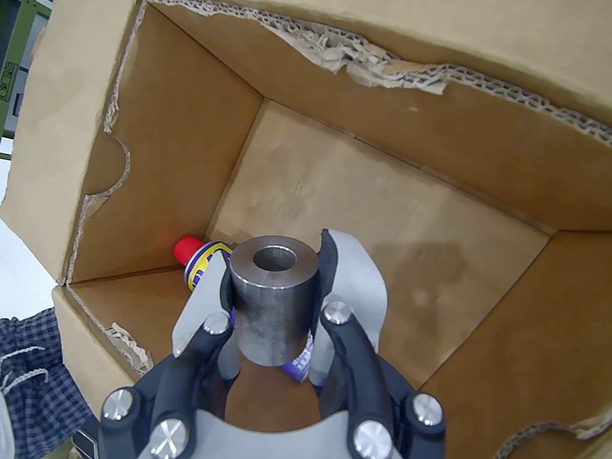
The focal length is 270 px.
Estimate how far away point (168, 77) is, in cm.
19.3
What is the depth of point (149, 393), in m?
0.076
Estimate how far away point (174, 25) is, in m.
0.175
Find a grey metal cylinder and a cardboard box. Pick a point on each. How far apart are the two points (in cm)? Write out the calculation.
Grey metal cylinder: at (283, 305), depth ≈ 10.4 cm
Cardboard box: at (461, 121), depth ≈ 11.4 cm
Difference across the image ≈ 11.2 cm
Depth difference = 11.4 - 10.4 = 1.0 cm
Straight-line distance = √(difference across the image² + depth difference²) = √(11.2² + 1.0²) = 11.2 cm
